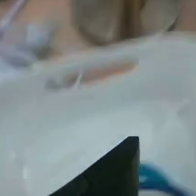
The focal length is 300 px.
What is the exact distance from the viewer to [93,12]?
24.9 centimetres

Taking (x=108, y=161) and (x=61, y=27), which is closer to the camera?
(x=108, y=161)

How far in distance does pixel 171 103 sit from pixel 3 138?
0.118 meters

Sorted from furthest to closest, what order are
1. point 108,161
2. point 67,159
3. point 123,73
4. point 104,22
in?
point 104,22 > point 67,159 > point 123,73 > point 108,161

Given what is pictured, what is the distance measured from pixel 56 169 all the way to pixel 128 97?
0.071m

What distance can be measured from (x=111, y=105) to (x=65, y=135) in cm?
4.0

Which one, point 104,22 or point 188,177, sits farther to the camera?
point 104,22

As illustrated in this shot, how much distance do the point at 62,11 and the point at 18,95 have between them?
118 millimetres

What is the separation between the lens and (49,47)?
25.3 cm

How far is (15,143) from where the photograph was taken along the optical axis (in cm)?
20.3

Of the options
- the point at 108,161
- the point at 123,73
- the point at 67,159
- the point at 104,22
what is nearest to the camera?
the point at 108,161

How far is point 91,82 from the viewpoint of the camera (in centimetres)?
19.9

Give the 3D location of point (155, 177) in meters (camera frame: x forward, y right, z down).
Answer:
(0.181, 0.036, 0.050)

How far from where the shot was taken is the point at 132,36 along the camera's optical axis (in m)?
0.243

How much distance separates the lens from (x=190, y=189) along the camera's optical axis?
0.681ft

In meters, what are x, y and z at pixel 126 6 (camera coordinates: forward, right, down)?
(0.235, 0.023, -0.073)

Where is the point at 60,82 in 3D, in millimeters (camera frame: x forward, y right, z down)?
(194, -22, -10)

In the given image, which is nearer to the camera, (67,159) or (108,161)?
(108,161)

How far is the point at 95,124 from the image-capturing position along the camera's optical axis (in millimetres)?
227

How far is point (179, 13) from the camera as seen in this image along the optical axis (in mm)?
263

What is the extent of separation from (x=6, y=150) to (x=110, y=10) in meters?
0.131

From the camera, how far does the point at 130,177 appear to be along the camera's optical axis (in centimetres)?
8.2

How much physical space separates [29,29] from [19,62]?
34 mm
